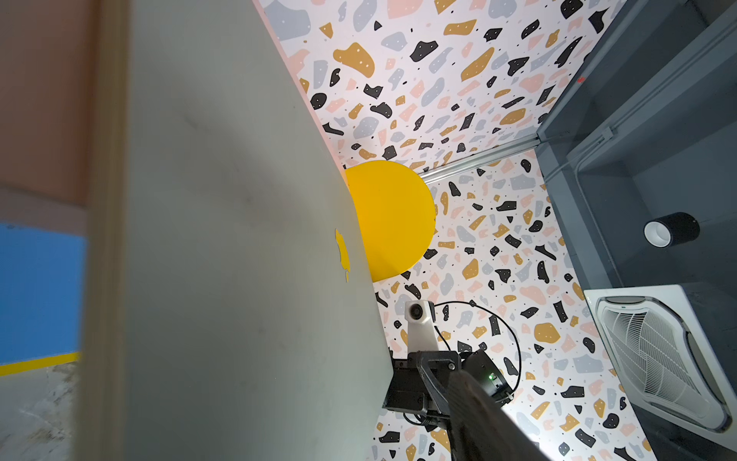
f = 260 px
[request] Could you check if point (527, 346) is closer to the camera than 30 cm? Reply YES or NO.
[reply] NO
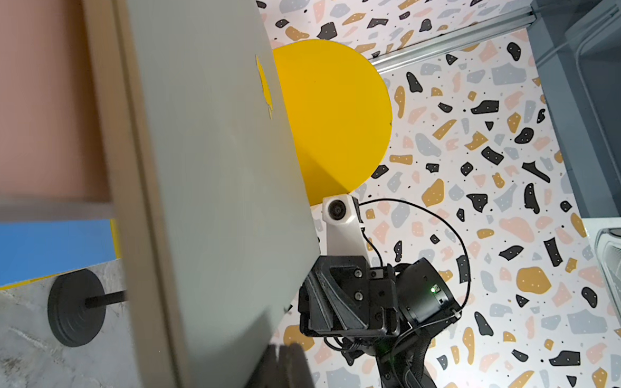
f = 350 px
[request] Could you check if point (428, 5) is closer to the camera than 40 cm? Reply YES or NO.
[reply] NO
